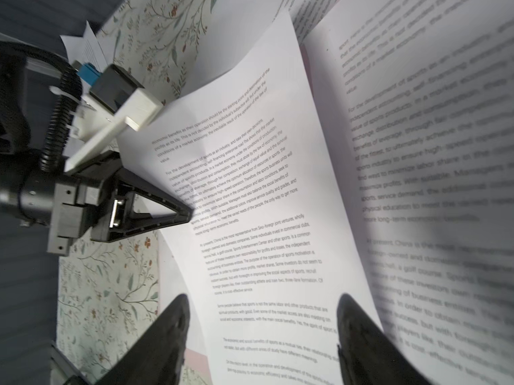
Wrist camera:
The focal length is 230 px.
The forward distance from the fingertips along the approach axis to the pink folder near (197, 359) is 3.5 in.
Per the wrist feed, pointing the jaws at the pink folder near (197, 359) needs a move down.
The arm's lateral step to align the jaws with the pink folder near (197, 359) is 3.1 in left.
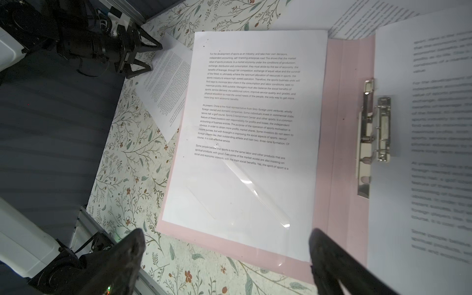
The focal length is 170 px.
The forward distance from the fingertips along the approach axis to the files near (245, 179) is 6.1 in.
The arm's lateral step to align the jaws with the folder near (339, 153) is 5.8 in right.
